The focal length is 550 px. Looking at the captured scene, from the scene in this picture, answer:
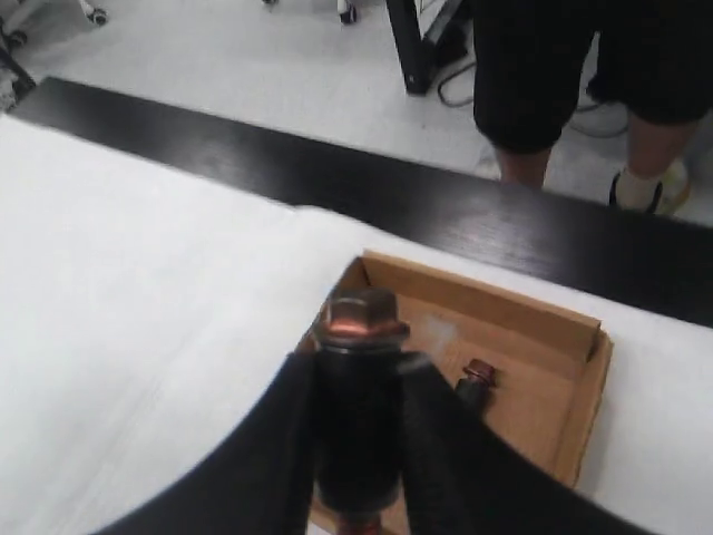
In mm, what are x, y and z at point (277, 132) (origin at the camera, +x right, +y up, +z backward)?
(-74, 103, -507)

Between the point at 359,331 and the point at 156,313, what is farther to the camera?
the point at 156,313

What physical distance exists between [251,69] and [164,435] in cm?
159.5

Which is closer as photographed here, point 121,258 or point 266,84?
point 121,258

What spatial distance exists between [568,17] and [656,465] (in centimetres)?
55.6

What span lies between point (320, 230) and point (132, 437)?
194 millimetres

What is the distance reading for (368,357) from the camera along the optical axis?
0.11 meters

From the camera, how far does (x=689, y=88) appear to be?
31.37 inches

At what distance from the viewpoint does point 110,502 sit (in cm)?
34.8

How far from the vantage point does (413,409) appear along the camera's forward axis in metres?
0.10

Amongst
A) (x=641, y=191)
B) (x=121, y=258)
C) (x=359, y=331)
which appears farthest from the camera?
(x=641, y=191)

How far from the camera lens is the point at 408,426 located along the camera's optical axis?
10.2cm

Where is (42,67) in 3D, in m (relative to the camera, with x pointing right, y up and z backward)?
(-1.211, 0.675, -2.110)

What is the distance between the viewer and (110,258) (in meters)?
0.46

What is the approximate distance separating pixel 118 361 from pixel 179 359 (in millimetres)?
50

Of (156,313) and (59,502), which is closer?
(59,502)

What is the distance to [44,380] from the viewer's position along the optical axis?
411 millimetres

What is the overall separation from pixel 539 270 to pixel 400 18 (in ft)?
3.69

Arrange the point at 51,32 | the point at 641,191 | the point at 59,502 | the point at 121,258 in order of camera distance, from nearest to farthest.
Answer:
the point at 59,502
the point at 121,258
the point at 641,191
the point at 51,32

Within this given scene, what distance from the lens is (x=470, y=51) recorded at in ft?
5.11

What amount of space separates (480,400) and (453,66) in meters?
1.38

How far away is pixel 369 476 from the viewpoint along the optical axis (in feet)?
0.35

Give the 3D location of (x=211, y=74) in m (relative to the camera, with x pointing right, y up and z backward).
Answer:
(-0.488, 0.562, -1.822)
